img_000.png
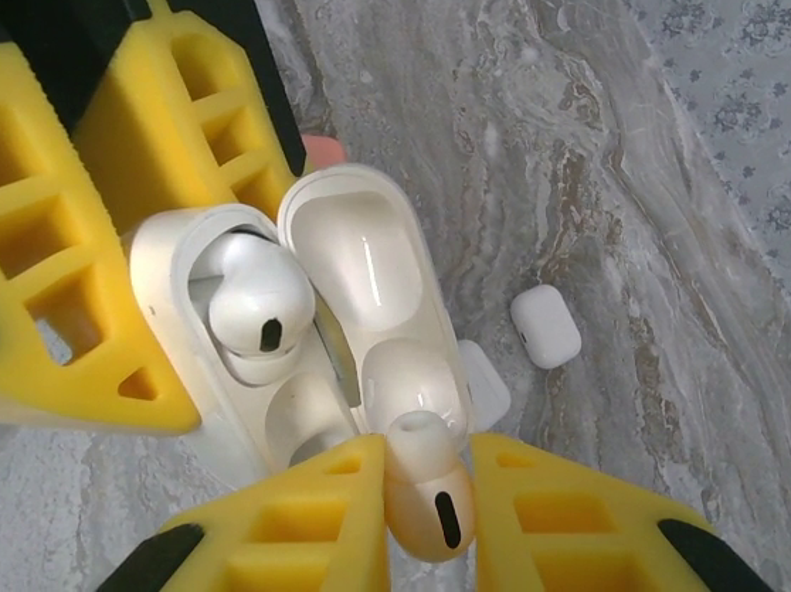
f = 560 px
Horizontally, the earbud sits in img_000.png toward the left.
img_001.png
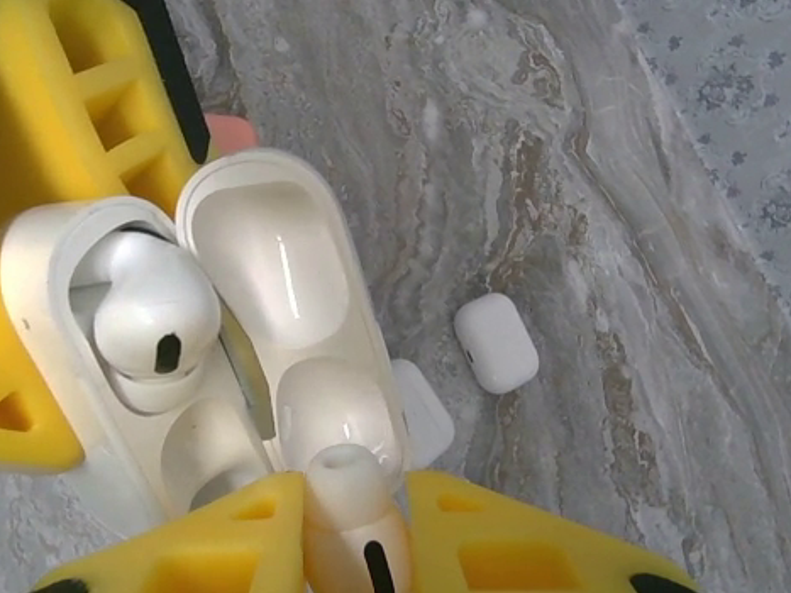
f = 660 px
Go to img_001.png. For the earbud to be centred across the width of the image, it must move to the right.
